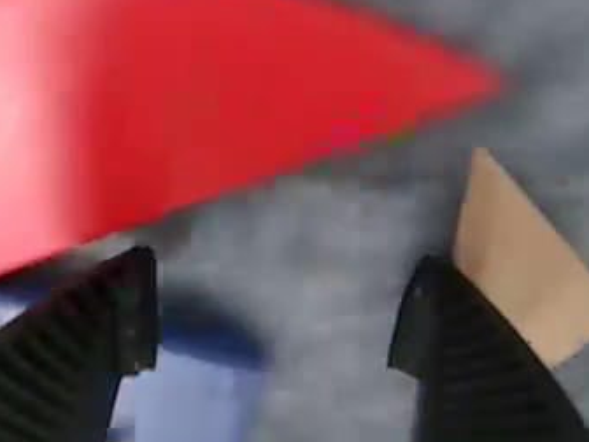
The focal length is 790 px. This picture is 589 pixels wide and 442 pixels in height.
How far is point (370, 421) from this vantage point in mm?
141

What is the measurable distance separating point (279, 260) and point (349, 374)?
0.024 meters

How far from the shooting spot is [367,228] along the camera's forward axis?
12.5cm

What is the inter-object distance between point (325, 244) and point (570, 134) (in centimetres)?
3.9

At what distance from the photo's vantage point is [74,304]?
108 mm

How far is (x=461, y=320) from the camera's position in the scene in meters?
0.110

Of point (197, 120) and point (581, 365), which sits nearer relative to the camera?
point (197, 120)

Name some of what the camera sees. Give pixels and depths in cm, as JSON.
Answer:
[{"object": "red triangle", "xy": [158, 113], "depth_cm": 10.8}]

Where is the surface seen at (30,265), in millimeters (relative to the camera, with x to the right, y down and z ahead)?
(-43, 7, 127)

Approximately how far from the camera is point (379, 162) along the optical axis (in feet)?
0.395

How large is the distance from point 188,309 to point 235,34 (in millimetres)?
48

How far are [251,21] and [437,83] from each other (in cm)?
2.7

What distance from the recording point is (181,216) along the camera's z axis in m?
0.123

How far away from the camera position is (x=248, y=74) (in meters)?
0.107

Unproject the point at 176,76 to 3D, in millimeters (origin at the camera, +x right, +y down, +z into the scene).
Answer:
(-16, -20, 106)

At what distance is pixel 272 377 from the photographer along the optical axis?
0.446ft

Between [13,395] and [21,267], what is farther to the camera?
[21,267]

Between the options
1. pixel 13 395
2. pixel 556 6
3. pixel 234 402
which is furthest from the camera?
pixel 234 402
